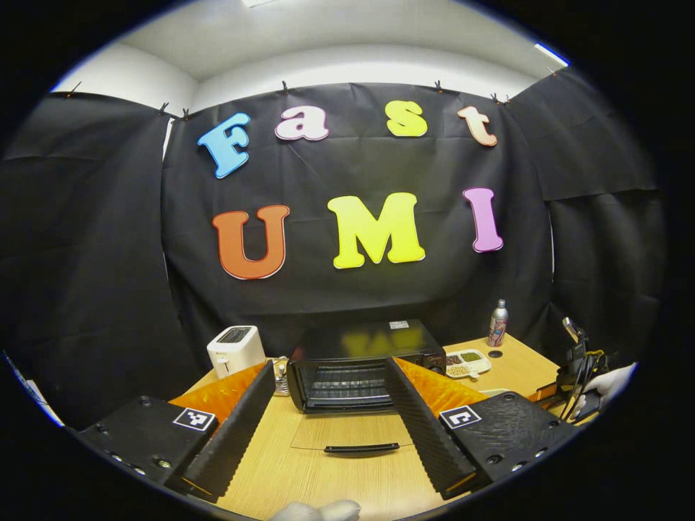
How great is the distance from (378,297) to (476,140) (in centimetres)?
90.1

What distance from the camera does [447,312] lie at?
2.571 feet

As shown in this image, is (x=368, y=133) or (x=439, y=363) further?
(x=368, y=133)

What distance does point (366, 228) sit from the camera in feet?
2.63

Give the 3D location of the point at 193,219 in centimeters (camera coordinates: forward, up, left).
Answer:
(71.9, 17.9, 57.4)

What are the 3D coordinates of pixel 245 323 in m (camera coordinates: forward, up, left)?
(0.757, -0.263, 0.371)

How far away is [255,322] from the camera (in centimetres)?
75.8

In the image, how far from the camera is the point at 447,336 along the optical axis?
2.586 feet

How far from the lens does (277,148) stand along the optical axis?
2.612 feet

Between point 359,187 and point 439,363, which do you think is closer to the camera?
point 439,363

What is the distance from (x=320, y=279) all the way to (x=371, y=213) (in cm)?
32.1

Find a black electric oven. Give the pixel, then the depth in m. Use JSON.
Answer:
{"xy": [355, 365], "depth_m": 0.391}

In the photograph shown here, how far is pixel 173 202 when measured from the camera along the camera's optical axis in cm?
68.9

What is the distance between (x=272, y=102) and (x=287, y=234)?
733 mm

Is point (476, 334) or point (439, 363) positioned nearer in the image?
point (439, 363)

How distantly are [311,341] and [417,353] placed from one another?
234 millimetres

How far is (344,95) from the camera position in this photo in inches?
30.95

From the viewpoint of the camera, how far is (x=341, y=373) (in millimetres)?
544
